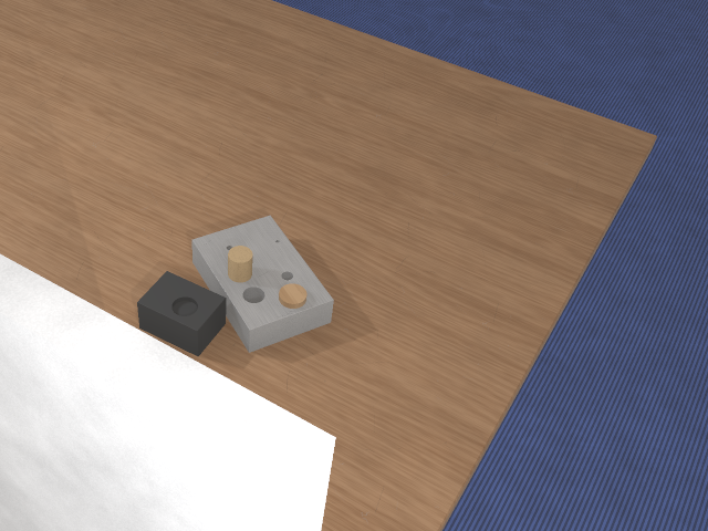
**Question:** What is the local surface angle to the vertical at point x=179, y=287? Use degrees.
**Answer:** 90

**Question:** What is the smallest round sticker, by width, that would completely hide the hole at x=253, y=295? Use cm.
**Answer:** 2.7

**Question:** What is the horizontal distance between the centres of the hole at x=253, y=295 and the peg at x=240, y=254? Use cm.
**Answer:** 3.9

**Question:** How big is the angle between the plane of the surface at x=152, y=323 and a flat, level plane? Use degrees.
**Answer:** 90

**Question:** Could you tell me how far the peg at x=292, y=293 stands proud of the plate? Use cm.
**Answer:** 0.8

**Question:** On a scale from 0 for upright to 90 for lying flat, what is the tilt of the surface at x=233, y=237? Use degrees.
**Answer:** 90

